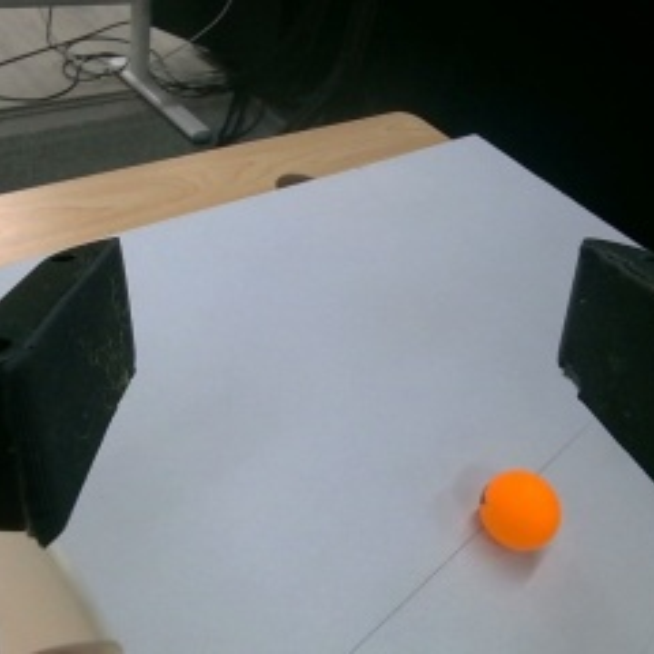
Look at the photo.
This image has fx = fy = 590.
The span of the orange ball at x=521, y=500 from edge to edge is thirty-nine millimetres.
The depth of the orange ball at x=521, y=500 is two hundred ninety-five millimetres.
